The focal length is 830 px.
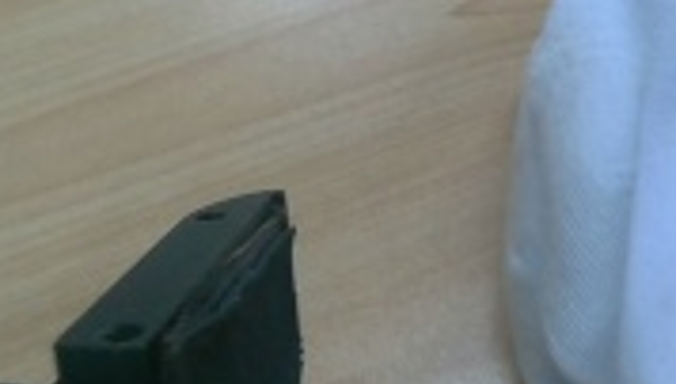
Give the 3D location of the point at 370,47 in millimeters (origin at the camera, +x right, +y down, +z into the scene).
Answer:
(7, -28, 168)

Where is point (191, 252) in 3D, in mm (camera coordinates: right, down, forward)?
(-15, 7, 91)

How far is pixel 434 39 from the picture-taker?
16.7cm

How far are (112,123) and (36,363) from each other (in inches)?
1.83

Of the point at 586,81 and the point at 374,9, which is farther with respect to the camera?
the point at 374,9

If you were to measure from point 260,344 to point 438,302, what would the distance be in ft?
0.160

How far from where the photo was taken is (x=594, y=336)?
0.361 ft

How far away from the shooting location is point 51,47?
17.5 cm

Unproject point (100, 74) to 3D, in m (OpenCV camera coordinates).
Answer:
(-0.043, -0.021, 0.170)

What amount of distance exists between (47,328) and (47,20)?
0.219ft

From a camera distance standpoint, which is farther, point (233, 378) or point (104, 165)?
point (104, 165)

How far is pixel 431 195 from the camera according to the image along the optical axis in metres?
0.148

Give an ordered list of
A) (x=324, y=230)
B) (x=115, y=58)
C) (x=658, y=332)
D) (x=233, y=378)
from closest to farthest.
(x=233, y=378) → (x=658, y=332) → (x=324, y=230) → (x=115, y=58)

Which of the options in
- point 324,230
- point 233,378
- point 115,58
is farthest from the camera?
point 115,58

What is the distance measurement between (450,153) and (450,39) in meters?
0.028

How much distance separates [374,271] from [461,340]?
0.76 inches

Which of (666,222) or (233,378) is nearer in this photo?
(233,378)

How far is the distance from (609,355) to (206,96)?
9.1 centimetres

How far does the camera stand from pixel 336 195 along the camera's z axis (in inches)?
5.90

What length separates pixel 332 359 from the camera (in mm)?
133

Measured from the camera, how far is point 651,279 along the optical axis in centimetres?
12.5

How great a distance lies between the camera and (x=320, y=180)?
5.99 inches

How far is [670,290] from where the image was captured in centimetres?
12.3
